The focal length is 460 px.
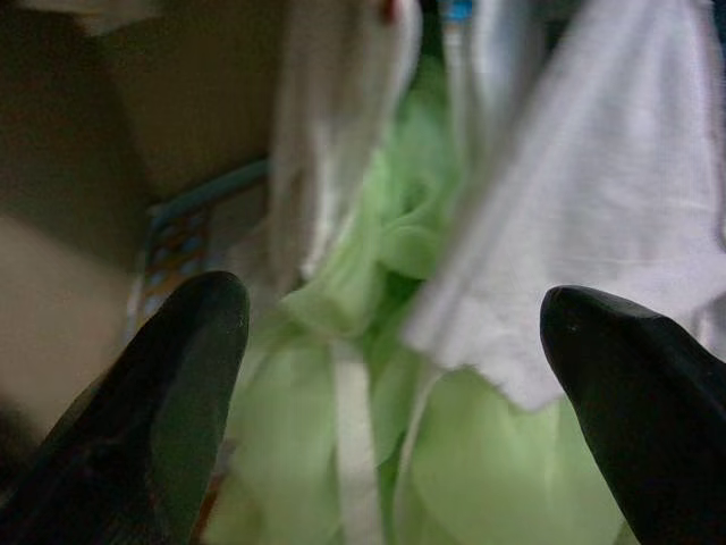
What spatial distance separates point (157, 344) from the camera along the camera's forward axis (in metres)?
0.070

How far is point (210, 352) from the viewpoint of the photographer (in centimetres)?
8.0

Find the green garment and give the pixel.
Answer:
(374,284)

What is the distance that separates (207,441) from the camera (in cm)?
7.8

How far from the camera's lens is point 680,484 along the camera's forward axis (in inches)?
2.54

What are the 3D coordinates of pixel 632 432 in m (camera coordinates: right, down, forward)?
(0.043, 0.026, 0.075)

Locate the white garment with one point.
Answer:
(601, 216)

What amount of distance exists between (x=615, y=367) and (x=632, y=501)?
21mm

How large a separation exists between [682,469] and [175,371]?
73 mm

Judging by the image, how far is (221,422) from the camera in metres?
0.088

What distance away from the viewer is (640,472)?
2.84 inches

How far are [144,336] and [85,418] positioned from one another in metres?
0.016

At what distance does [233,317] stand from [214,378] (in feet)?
0.046

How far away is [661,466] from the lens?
68mm

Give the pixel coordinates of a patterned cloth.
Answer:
[182,244]

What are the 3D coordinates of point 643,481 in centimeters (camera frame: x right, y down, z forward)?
(4.3, 3.3, 7.1)

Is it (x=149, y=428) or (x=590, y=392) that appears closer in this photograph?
(x=149, y=428)

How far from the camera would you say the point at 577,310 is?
0.279 ft
